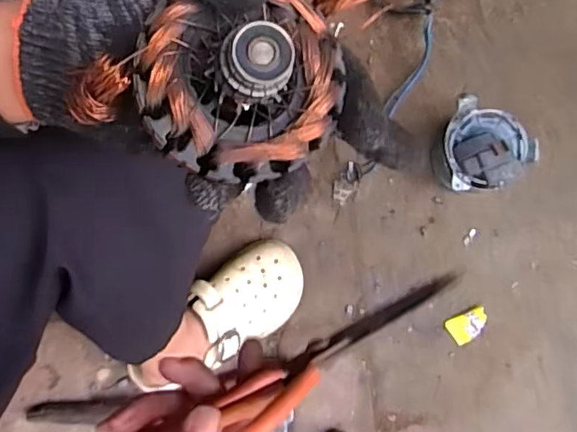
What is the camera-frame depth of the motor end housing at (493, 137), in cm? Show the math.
Edges: (435, 150), (539, 150)
Actual size across the line of sight ≈ 13.7 cm
Size in the image = 539 − 435 = 104 px
Focal length ≈ 570 px
Distance = focal length × actual size ÷ size in the image = 570 × 13.7 ÷ 104 = 75.1 cm
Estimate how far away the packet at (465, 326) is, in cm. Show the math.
Edges: (446, 333), (486, 313)
Actual size across the line of sight ≈ 5.7 cm
Size in the image = √((486 − 446)² + (333 − 313)²) = 45 px
Distance = focal length × actual size ÷ size in the image = 570 × 5.7 ÷ 45 = 72.2 cm
